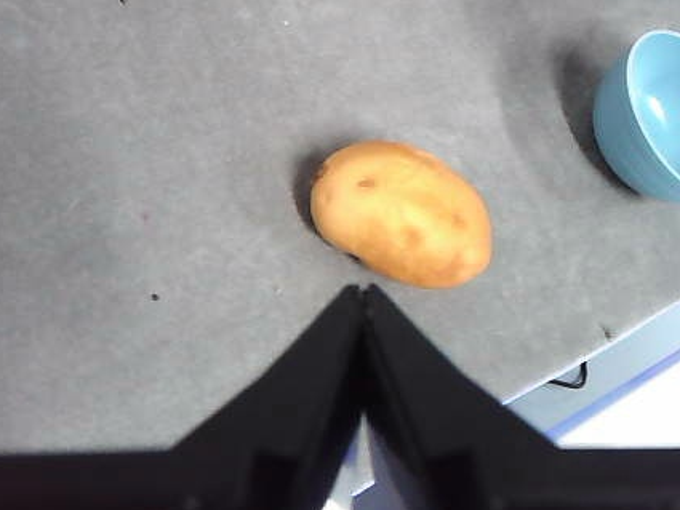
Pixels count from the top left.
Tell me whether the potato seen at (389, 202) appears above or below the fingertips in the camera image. The potato seen at (389, 202) appears above the fingertips in the camera image.
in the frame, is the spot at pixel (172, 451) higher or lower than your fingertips In the frame, the spot at pixel (172, 451) appears lower than the fingertips.
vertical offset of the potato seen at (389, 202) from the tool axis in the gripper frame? Go 7 centimetres down.
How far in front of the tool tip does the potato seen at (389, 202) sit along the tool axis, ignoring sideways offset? Something like 21 centimetres.
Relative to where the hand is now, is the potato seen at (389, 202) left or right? Right, I think.
